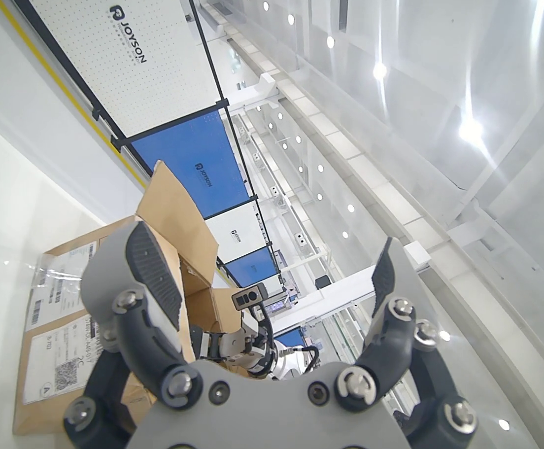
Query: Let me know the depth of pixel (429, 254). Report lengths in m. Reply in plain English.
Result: The z-distance from the camera to pixel (429, 254) is 6.94 meters.
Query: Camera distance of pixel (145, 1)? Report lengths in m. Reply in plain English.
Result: From where the picture was taken, pixel (145, 1) is about 1.59 meters away.
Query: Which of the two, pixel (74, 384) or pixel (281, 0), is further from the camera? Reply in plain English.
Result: Of pixel (74, 384) and pixel (281, 0), the one with the larger depth is pixel (281, 0).
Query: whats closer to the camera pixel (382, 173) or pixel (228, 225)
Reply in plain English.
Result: Between pixel (382, 173) and pixel (228, 225), the one closer to the camera is pixel (228, 225).
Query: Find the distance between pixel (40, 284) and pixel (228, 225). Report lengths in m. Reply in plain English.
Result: Measured in 3D, the distance from pixel (40, 284) to pixel (228, 225) is 3.47 meters.
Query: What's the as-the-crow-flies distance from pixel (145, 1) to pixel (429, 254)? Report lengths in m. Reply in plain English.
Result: The Euclidean distance from pixel (145, 1) to pixel (429, 254) measures 8.15 meters.
